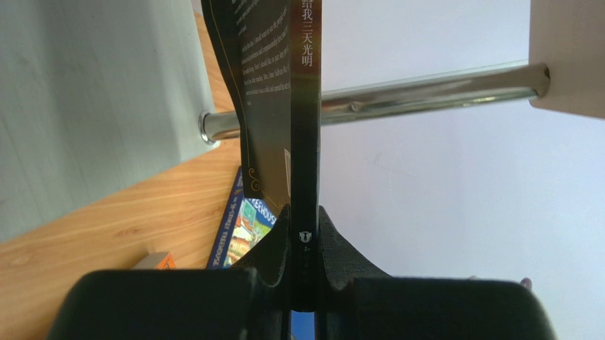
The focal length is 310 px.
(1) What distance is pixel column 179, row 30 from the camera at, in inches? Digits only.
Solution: 9.8
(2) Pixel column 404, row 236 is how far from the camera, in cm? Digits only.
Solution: 84.8
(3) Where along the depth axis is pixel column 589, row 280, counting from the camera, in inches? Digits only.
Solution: 28.8
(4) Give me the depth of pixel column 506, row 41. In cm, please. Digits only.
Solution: 65.5
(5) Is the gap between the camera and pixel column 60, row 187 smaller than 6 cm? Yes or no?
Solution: No.
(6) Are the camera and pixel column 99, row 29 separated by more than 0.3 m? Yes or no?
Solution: No.
